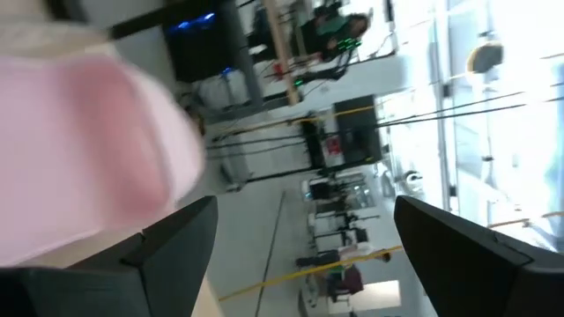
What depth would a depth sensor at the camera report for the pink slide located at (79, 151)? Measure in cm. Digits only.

17.8

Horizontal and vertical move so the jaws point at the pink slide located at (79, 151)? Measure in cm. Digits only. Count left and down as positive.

(13.9, -0.1)

